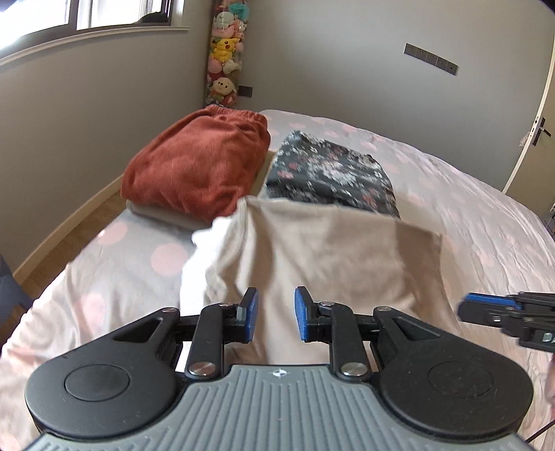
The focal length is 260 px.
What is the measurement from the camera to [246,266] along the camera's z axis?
9.15 inches

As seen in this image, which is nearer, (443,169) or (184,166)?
(184,166)

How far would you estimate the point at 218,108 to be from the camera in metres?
0.585

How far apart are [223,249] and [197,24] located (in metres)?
1.856

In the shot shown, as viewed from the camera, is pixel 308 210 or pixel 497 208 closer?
pixel 308 210

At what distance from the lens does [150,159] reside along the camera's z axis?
475mm

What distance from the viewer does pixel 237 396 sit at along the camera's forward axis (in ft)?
0.168

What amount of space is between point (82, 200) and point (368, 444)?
1487 millimetres

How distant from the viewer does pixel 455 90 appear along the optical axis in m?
1.354

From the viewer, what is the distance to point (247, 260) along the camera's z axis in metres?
0.238

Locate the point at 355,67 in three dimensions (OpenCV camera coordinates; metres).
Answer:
(0.542, -1.178, 1.513)

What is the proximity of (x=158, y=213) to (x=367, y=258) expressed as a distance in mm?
384

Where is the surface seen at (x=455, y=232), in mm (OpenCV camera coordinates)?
(532, 0, 649)

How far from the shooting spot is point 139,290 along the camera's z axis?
0.352 m

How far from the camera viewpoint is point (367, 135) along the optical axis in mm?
1109

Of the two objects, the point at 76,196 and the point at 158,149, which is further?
the point at 76,196

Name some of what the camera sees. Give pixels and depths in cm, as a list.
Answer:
- bed [486, 222]: 74.5 cm
- beige garment [323, 250]: 24.3 cm

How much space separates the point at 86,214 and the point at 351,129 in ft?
4.676
